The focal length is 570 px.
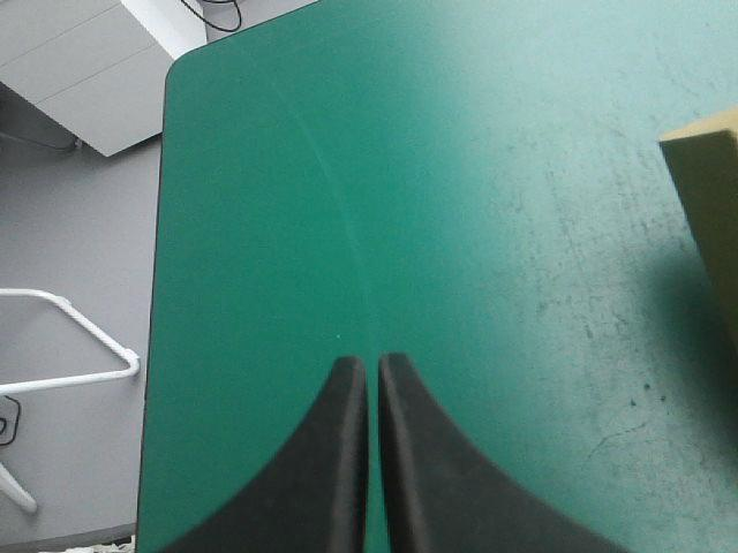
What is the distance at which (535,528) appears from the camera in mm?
61

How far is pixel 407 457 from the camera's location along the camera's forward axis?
0.258 feet

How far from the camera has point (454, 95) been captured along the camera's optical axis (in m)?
0.478

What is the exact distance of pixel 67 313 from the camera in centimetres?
164.1

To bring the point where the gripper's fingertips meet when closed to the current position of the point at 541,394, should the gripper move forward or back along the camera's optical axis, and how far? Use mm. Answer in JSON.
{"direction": "forward", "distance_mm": 245}

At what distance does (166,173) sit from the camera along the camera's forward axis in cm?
56.0

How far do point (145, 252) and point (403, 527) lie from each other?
5.561 ft

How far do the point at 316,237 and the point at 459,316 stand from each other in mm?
139

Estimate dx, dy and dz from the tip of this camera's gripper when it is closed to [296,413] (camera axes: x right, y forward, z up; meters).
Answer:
(-0.051, 0.297, -0.089)

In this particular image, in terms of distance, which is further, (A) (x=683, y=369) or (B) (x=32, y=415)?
(B) (x=32, y=415)

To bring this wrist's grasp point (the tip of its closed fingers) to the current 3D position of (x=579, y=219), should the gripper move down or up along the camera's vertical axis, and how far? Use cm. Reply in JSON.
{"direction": "up", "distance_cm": 5.2}

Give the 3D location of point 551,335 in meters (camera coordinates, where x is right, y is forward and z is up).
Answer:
(0.123, 0.376, -0.058)

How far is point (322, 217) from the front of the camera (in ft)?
1.564

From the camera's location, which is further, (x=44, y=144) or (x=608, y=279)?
(x=44, y=144)

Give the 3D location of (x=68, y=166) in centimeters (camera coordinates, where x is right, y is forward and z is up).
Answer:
(-98.5, 191.5, 27.3)

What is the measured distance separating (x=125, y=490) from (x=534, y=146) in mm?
1287

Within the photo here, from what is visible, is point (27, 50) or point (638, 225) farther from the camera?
point (27, 50)

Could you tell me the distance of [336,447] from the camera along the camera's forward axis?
0.267 feet

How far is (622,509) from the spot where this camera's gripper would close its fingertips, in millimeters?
278

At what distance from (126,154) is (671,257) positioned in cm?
177.8

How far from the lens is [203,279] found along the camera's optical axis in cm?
49.5

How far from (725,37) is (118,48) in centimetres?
141.5

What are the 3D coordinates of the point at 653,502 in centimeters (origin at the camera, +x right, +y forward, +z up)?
(16.1, 32.3, -14.3)

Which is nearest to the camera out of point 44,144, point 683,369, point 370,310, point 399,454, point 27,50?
point 399,454

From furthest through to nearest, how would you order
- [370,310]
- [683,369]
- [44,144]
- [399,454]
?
[44,144]
[370,310]
[683,369]
[399,454]

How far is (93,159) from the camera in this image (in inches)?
74.09

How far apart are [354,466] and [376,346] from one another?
33.5 cm
